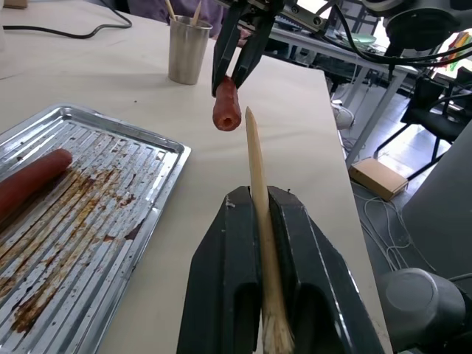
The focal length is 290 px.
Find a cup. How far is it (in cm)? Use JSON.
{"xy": [189, 40], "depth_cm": 41.0}
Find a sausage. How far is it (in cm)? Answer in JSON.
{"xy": [226, 110], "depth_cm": 18.0}
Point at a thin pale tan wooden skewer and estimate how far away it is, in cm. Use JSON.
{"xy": [277, 341], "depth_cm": 6.1}
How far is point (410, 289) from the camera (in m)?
0.373
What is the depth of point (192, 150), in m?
0.302
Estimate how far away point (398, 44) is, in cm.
32.2
